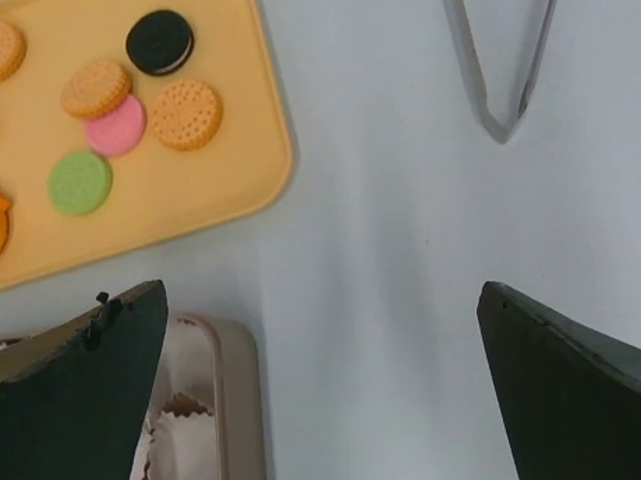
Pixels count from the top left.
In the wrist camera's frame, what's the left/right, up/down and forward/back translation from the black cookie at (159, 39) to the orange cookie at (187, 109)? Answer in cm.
2.3 cm right, 5.1 cm down, 1.7 cm back
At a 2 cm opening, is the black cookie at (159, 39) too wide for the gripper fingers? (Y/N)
Y
